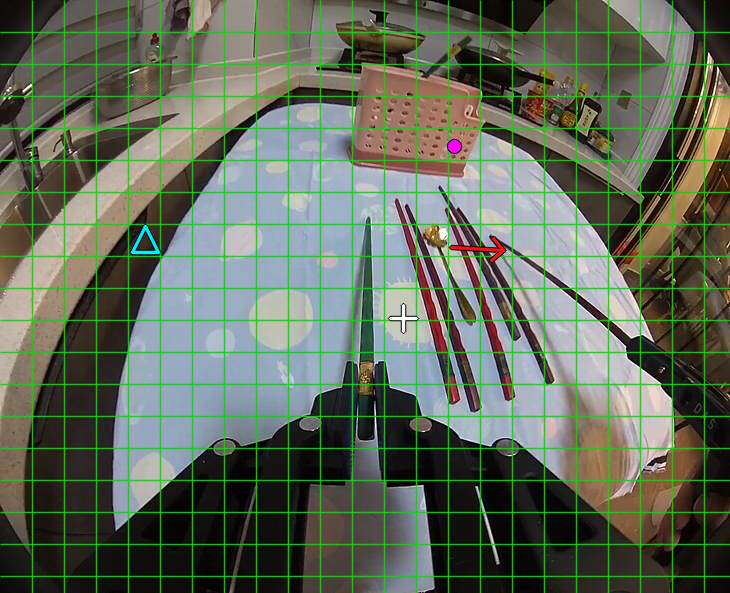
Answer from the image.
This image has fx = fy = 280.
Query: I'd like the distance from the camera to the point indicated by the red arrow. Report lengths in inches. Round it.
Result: approximately 12 inches
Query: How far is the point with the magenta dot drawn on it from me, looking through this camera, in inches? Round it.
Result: approximately 14 inches
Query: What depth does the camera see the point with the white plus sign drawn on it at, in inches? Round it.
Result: approximately 9 inches
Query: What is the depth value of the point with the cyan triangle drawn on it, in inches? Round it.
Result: approximately 10 inches
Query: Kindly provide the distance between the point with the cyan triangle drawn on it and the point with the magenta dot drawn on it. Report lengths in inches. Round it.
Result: approximately 17 inches
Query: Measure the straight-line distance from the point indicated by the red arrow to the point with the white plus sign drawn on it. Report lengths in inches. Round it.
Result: approximately 7 inches
